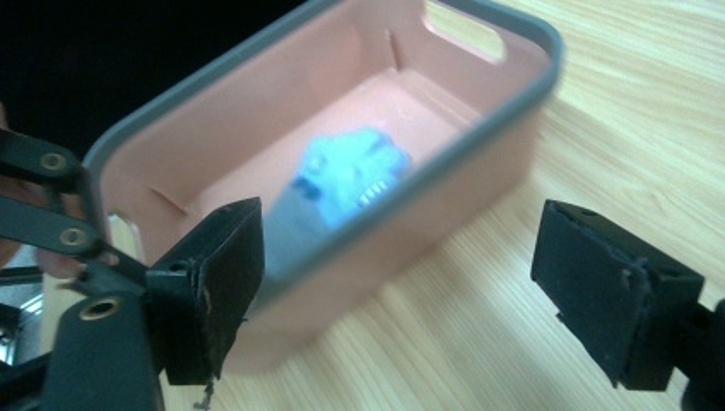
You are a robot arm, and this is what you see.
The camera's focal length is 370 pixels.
* **sensor-to-point at (60, 100) distance:** 19.0 in
* **the pink bin near (477, 161) to the point at (703, 230) dist:** 5.1 in
